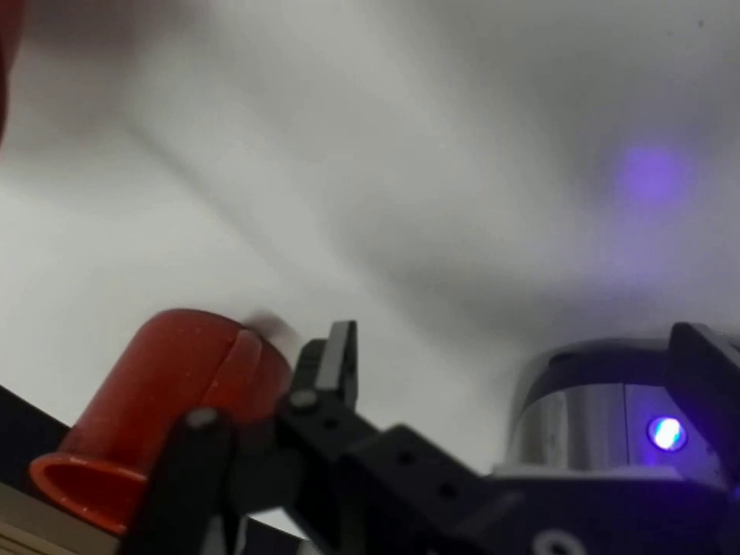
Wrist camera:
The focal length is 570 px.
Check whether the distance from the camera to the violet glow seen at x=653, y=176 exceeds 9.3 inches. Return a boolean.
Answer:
False
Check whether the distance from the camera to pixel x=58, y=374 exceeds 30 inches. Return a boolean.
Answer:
False
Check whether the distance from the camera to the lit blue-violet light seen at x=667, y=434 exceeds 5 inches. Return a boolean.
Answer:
True
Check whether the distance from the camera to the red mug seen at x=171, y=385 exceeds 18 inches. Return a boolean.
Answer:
False
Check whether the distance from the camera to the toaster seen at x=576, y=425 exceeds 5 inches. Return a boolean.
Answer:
True
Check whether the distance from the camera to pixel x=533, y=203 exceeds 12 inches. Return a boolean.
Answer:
False
